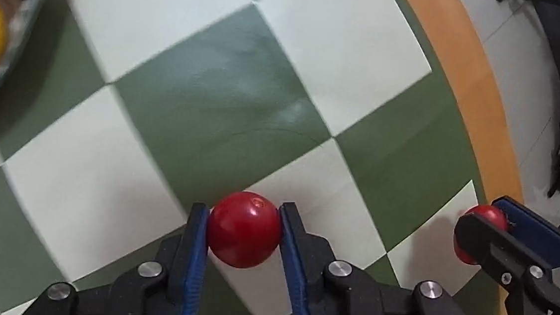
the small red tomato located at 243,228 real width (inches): 1.1
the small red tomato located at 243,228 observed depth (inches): 4.2
